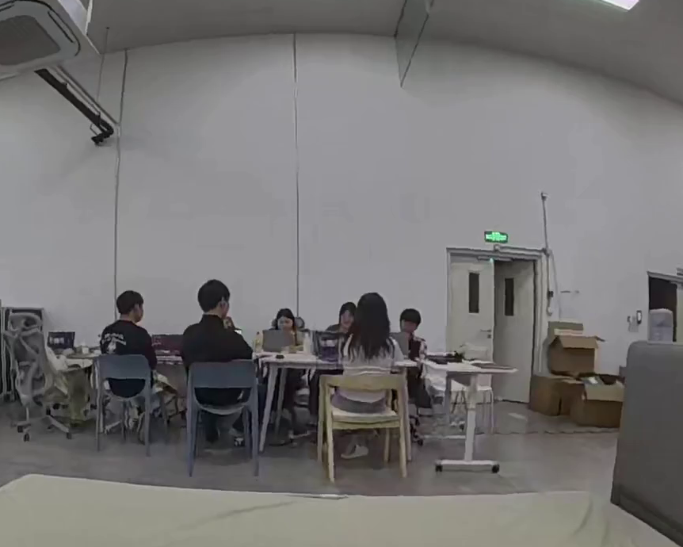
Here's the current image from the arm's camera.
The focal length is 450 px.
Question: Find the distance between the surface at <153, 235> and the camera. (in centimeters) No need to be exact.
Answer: 593

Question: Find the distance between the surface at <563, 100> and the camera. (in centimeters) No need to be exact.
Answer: 675

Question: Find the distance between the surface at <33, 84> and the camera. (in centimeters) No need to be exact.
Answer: 605

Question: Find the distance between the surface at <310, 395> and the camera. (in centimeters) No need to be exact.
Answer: 435

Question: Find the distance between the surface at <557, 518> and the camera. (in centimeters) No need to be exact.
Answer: 109

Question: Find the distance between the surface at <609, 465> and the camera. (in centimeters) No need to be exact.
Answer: 317

